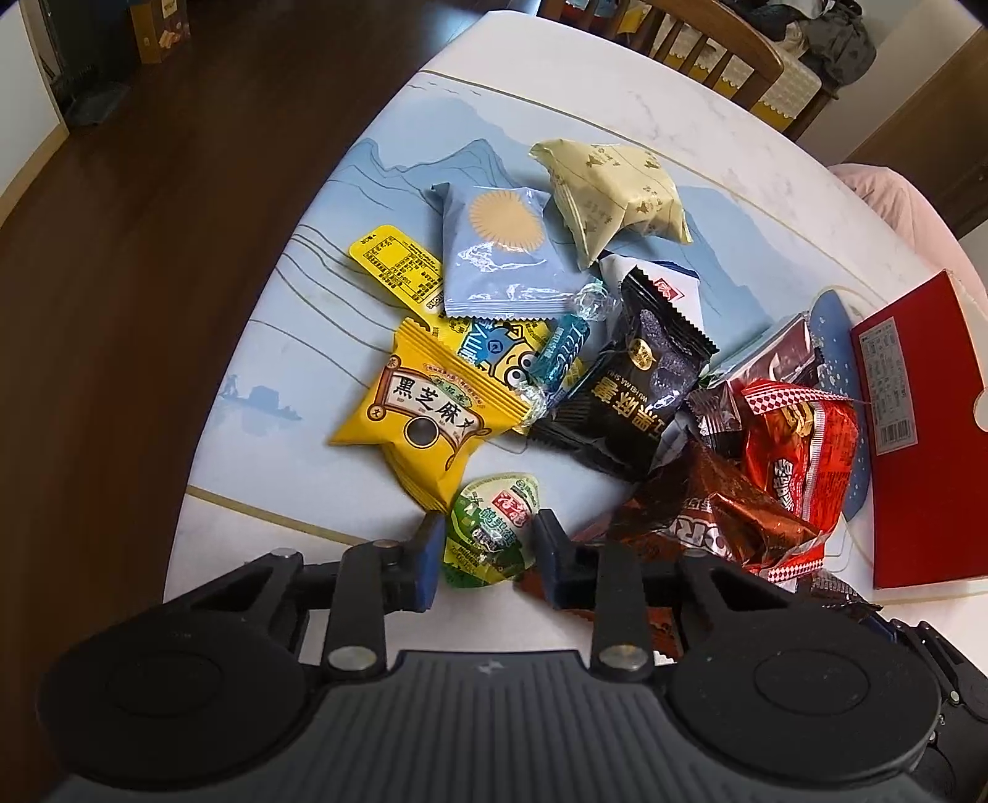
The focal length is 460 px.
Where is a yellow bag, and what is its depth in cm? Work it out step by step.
Location: (430, 408)
Endpoints: (392, 469), (467, 363)
Size in pixels = sqrt((467 - 392)^2 + (469 - 363)^2) = 130 px
Physical size ≈ 4.7 cm
Distance = focal length * physical size / size in pixels = 460 * 4.7 / 130 = 16.6 cm
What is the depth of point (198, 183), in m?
0.97
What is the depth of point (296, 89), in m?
1.16
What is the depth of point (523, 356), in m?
0.19
